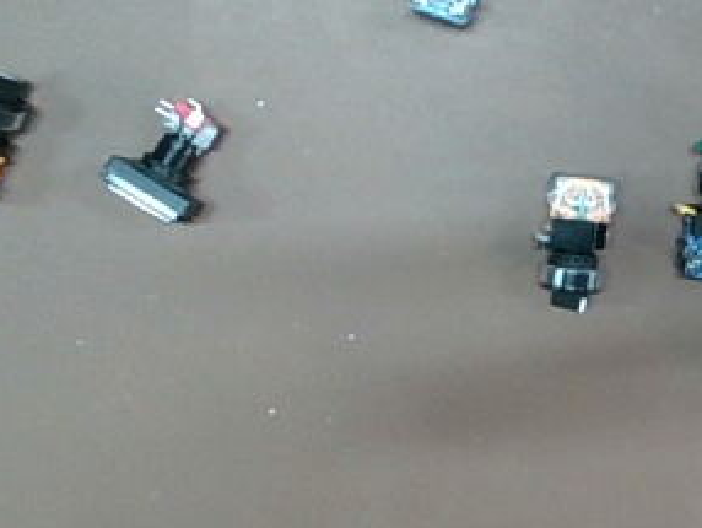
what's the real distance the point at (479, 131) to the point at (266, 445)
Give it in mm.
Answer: Roughly 231mm.
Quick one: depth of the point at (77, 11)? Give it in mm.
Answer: Roughly 563mm.
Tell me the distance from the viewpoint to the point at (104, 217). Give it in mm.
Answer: Roughly 583mm.
